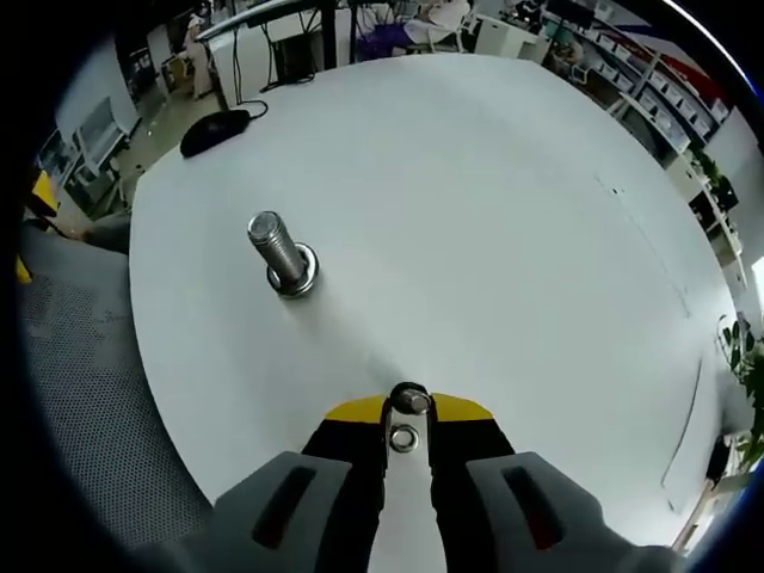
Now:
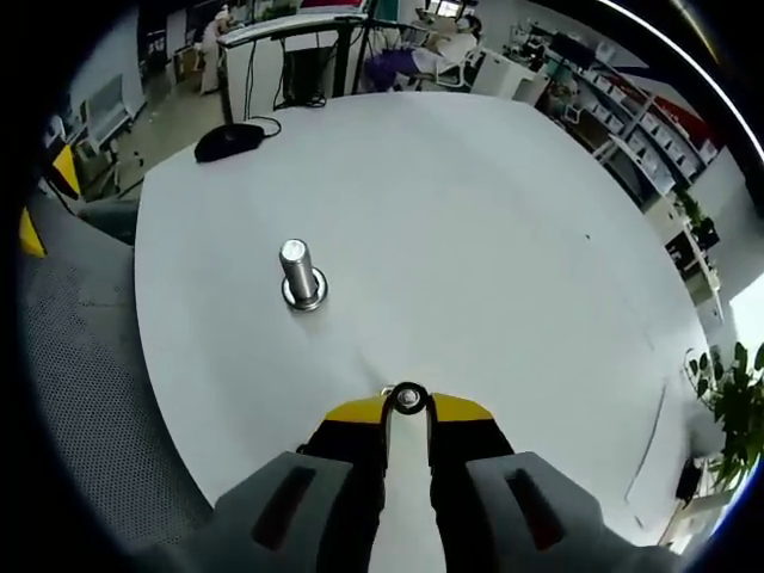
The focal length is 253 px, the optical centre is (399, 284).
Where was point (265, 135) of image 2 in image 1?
[251, 117]
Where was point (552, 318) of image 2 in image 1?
[584, 285]
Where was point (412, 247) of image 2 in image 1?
[418, 213]
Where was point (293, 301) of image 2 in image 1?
[279, 285]
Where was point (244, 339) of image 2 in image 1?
[235, 335]
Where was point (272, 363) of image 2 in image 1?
[266, 359]
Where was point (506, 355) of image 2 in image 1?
[536, 332]
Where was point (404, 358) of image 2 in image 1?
[414, 344]
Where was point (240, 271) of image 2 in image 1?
[229, 262]
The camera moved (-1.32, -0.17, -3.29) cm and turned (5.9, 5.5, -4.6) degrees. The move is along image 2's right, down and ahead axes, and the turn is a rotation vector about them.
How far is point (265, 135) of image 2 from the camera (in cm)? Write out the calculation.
Match in image 1: (251, 117)
Lens distortion: too large to triangulate
Depth ≈ 28.2 cm
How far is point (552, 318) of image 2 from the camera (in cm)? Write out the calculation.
Match in image 1: (584, 285)
Lens distortion: too large to triangulate
Depth ≈ 24.0 cm
